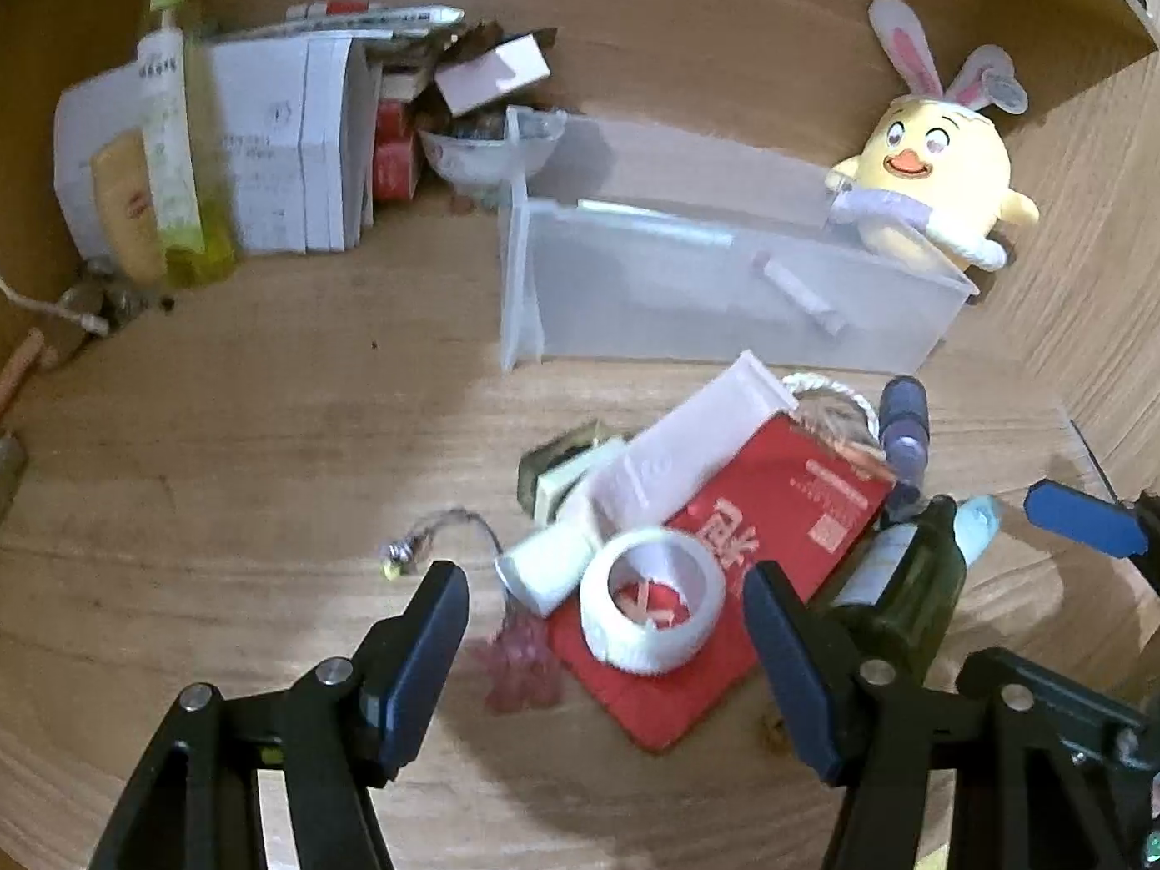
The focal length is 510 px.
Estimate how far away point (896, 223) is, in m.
0.292
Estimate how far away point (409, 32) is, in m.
0.195
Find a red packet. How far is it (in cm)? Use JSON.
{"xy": [789, 500], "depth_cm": 16.8}
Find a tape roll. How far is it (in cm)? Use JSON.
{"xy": [664, 556], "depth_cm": 14.5}
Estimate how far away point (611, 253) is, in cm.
18.7
